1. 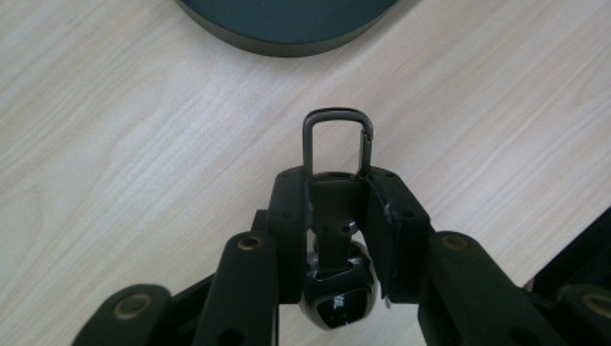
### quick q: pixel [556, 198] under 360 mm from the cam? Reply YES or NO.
YES

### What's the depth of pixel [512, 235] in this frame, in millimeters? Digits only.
205

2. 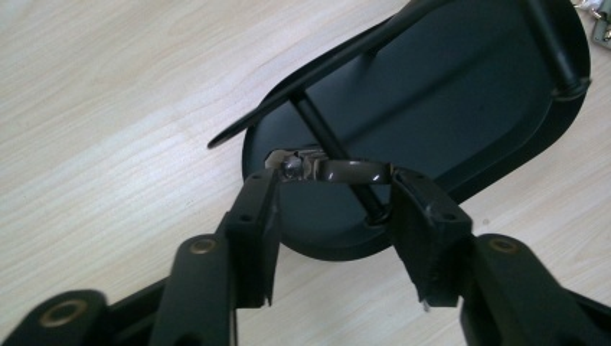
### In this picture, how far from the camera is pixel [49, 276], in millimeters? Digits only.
249

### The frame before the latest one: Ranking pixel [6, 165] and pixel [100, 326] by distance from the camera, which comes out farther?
pixel [6, 165]

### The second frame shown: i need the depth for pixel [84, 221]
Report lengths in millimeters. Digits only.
248

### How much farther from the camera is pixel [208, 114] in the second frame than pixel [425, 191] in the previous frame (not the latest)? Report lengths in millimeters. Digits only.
54

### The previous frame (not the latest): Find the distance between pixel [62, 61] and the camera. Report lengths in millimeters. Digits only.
164

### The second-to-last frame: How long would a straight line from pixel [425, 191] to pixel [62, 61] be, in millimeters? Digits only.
218

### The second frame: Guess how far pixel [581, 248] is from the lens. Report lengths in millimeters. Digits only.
293

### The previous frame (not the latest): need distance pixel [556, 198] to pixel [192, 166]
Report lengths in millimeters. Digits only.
234

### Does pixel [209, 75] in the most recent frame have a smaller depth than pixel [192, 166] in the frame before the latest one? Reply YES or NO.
NO

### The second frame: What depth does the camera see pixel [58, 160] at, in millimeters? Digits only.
242

